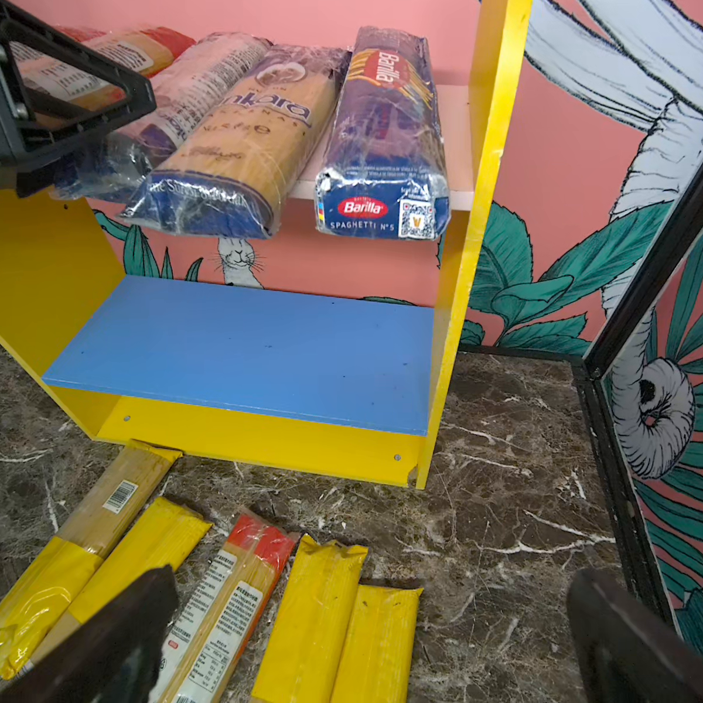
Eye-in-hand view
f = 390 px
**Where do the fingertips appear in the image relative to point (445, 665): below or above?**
In the image, the fingertips are above point (445, 665).

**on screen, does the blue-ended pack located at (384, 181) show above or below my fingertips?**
In the photo, the blue-ended pack located at (384, 181) is above the fingertips.

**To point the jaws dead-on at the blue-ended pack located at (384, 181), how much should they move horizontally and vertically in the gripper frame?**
Go 0.2 in to the right and 2.9 in up.

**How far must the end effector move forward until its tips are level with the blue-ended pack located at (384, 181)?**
6.1 in more.

